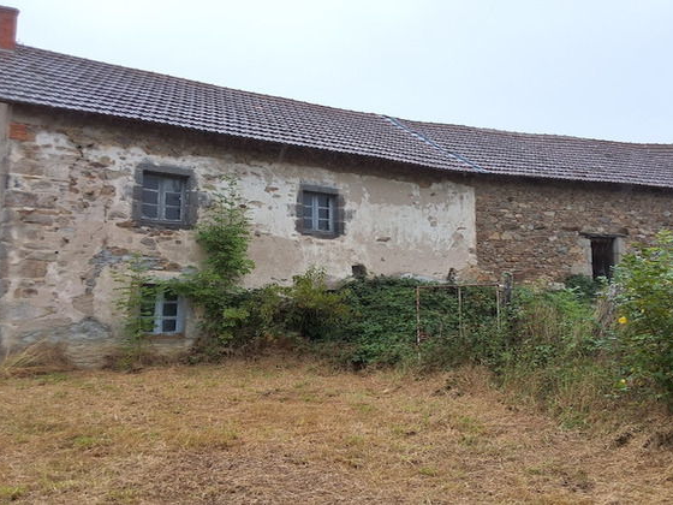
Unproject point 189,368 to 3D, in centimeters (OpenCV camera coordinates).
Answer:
(-209, 165, 890)

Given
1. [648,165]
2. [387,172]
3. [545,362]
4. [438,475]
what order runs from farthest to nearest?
[648,165]
[387,172]
[545,362]
[438,475]

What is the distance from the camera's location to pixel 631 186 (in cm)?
1321

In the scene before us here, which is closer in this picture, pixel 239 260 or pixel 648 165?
pixel 239 260

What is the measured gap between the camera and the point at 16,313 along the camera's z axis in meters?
8.57

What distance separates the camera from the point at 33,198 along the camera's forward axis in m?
8.90

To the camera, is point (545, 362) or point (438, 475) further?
point (545, 362)

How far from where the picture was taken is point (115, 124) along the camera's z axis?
9.56 meters

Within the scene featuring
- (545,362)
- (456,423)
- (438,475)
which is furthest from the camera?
(545,362)

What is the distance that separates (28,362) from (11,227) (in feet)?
6.17

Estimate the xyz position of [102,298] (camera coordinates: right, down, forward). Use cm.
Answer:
(-336, 67, 908)

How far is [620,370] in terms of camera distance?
5.19 metres

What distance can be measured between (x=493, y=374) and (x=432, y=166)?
18.9 feet

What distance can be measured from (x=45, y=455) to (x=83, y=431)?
0.57 m

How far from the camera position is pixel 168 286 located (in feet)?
30.5

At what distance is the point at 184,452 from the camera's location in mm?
4544

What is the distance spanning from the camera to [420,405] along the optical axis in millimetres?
6182

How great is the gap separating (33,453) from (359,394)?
3396 millimetres

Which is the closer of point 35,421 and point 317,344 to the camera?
point 35,421

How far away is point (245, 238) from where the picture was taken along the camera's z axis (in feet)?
32.7

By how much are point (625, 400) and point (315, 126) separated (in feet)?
27.5

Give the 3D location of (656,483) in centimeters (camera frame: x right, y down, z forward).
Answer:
(212, 153, 396)

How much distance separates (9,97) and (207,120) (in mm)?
2854
